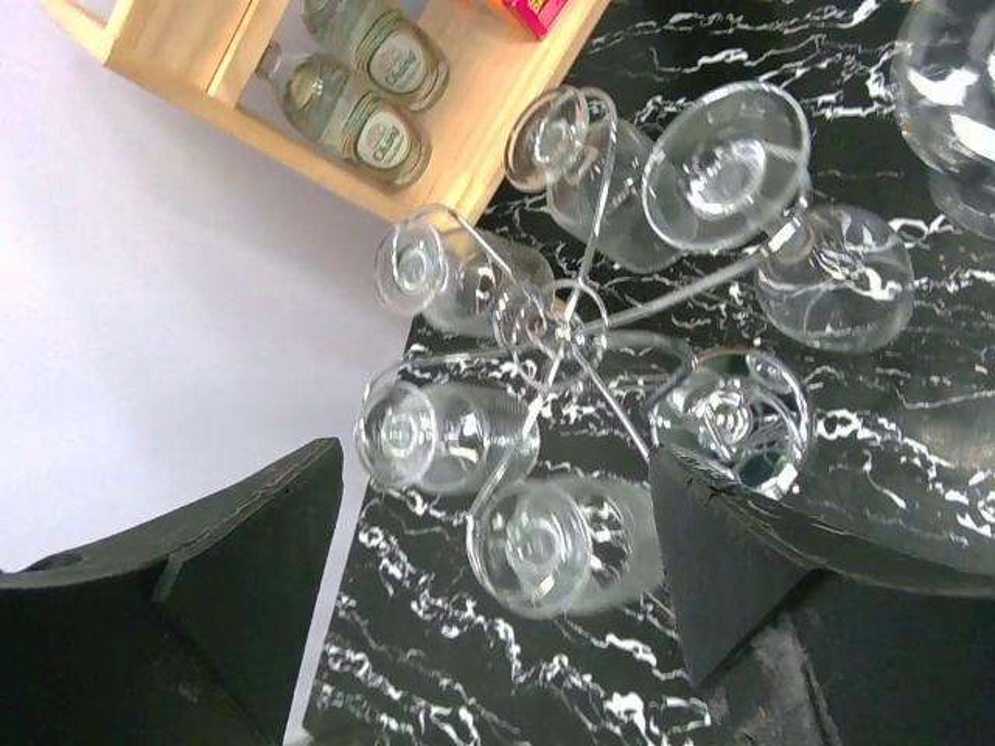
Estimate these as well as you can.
> What distance is the rack @ (192, 53) from the robot's fingertips in millimeters?
315 millimeters
